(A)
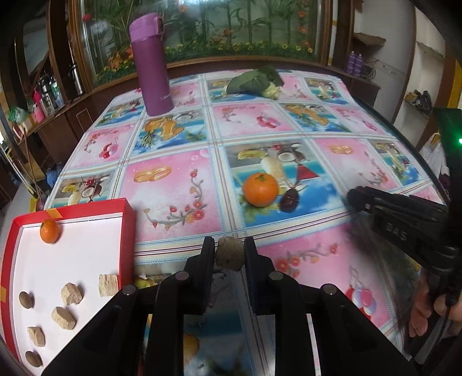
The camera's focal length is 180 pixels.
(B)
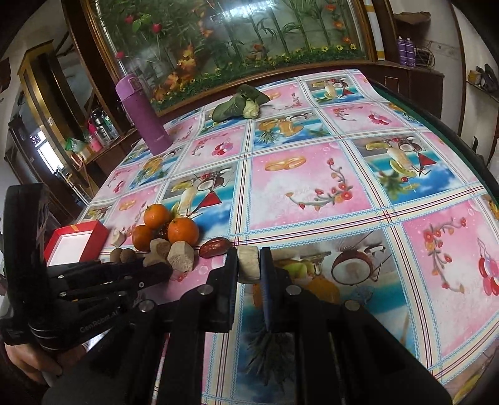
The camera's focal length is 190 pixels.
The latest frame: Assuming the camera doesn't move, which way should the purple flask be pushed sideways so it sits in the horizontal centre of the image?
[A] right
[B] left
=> A
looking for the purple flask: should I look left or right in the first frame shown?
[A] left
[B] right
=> A
